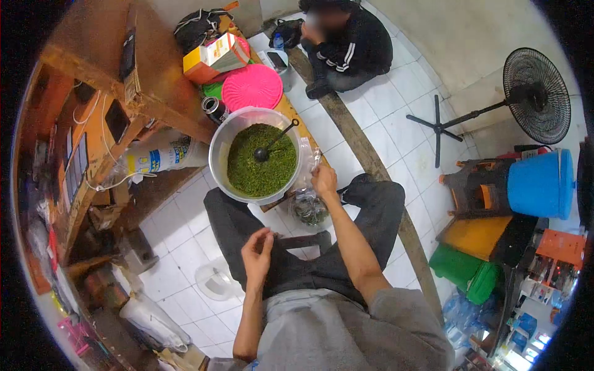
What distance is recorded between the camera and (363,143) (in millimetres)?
1166

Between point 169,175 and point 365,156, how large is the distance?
1.298 metres

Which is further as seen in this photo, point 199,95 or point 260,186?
point 199,95

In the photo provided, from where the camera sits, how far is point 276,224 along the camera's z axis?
118.9 cm

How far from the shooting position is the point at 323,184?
59.0 cm

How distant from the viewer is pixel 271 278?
0.508m

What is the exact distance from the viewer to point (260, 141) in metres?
0.571

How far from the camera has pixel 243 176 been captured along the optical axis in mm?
561

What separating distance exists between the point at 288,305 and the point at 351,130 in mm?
1052

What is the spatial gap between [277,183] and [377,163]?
86.1 cm

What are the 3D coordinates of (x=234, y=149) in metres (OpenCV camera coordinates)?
(-0.221, -0.114, 0.586)

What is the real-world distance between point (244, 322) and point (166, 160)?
0.708 metres

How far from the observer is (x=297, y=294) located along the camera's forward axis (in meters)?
0.445

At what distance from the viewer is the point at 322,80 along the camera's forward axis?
108.7 cm

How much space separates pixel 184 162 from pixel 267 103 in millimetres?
453

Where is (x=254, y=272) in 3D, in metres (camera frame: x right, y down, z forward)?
(-0.108, 0.203, 0.395)

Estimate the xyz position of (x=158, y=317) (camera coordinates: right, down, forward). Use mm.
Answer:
(-1240, 1149, 965)

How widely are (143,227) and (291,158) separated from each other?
133.5 centimetres

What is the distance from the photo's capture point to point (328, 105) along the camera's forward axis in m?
1.162
